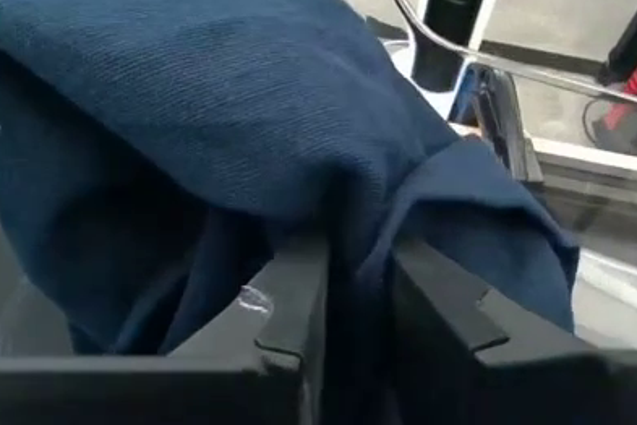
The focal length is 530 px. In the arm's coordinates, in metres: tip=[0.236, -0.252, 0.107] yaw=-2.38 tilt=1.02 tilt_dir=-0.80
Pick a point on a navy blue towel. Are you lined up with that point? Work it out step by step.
Navy blue towel: at (218, 81)
Spot straight below the gripper: (360, 246)
Offset right in the picture ≈ -0.025 m
Offset up in the picture ≈ 0.014 m
Picture right, in the arm's axes = (cos(yaw), sin(yaw)) = (cos(-2.38), sin(-2.38)) = (-0.724, -0.690)
Picture up, in the arm's axes = (-sin(yaw), cos(yaw)) = (0.690, -0.724)
Move = offset right · picture right + offset up · picture up = -0.025 · (-0.724, -0.690) + 0.014 · (0.690, -0.724) = (0.028, 0.007) m
New position = tip + move = (0.236, -0.252) + (0.028, 0.007) = (0.264, -0.245) m
Length of the move = √(0.028² + 0.007²) = 0.029 m
Lined up (within 0.02 m)? 0.029 ≥ 0.02, so no
